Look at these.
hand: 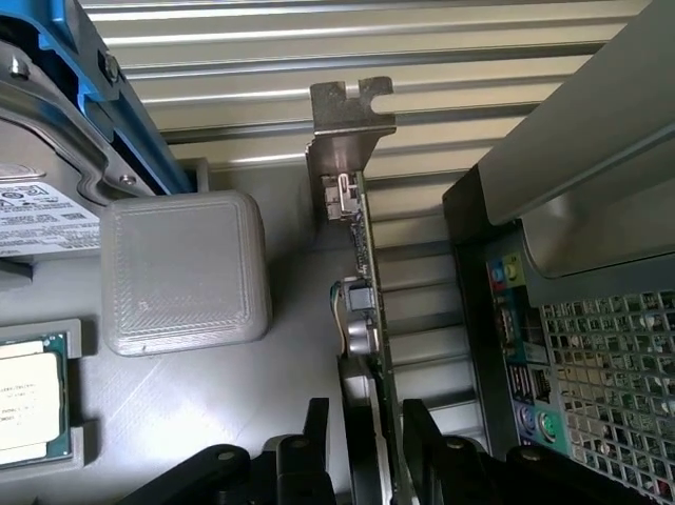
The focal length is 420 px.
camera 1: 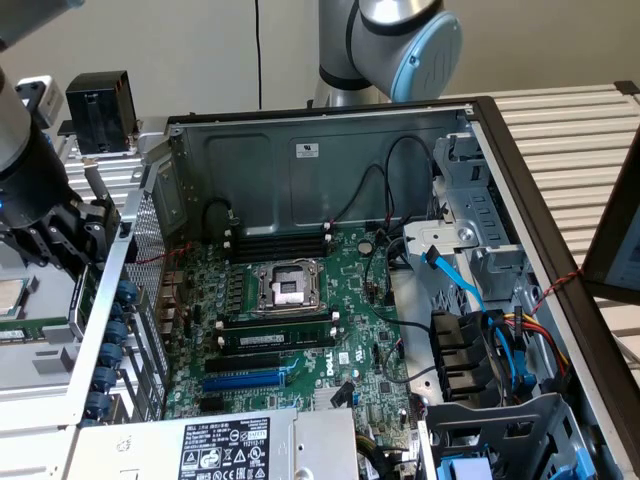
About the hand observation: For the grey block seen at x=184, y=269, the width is 28 millimetres.
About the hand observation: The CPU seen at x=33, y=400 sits 177 millimetres from the camera.
